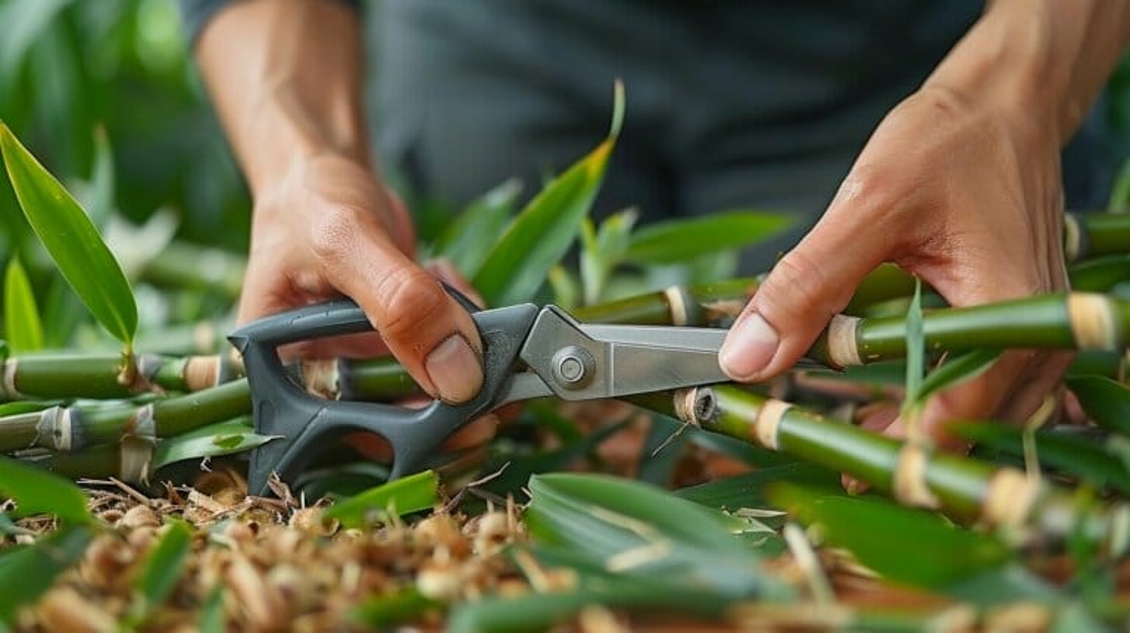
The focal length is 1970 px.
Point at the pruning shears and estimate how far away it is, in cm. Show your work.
Pixel: (506, 377)
Opposite edges: (255, 404), (718, 346)
Span in pixels = sqrt((718 - 255)^2 + (404 - 346)^2) = 467 px
True span ≈ 20.0 cm
Depth = focal length * true span / span in pixels = 1970 * 20.0 / 467 = 84.4 cm
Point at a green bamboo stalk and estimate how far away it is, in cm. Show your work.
Pixel: (902, 465)
Opposite edges: (673, 399), (1127, 536)
Span in pixels = sqrt((1127 - 673)^2 + (536 - 399)^2) = 474 px
True span ≈ 17.5 cm
Depth = focal length * true span / span in pixels = 1970 * 17.5 / 474 = 72.7 cm
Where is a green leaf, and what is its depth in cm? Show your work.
Pixel: (646, 533)
Opposite edges: (531, 498), (790, 592)
Span in pixels = sqrt((790 - 531)^2 + (592 - 498)^2) = 276 px
True span ≈ 10.3 cm
Depth = focal length * true span / span in pixels = 1970 * 10.3 / 276 = 73.5 cm
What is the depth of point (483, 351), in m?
0.84
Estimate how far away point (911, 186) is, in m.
0.81
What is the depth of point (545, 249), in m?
0.98
